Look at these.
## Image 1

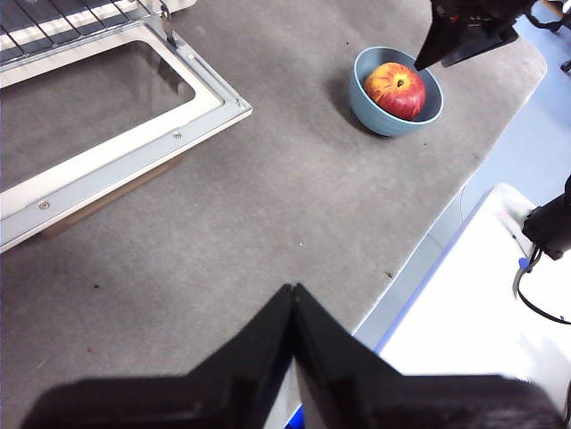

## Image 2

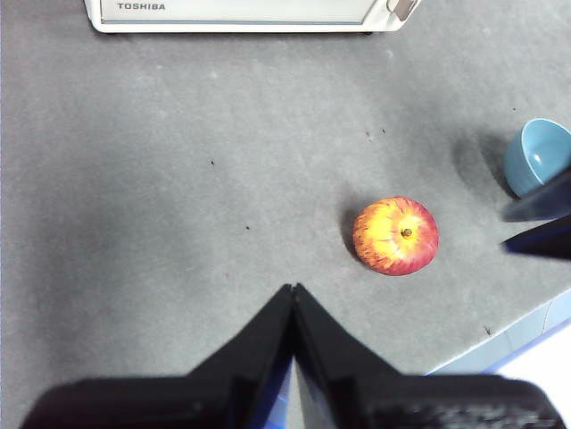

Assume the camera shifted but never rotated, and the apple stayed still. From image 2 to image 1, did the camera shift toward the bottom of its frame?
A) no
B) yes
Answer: B
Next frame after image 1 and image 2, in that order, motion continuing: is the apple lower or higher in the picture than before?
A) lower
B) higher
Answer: A
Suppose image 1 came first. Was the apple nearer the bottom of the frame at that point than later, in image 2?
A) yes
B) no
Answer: B
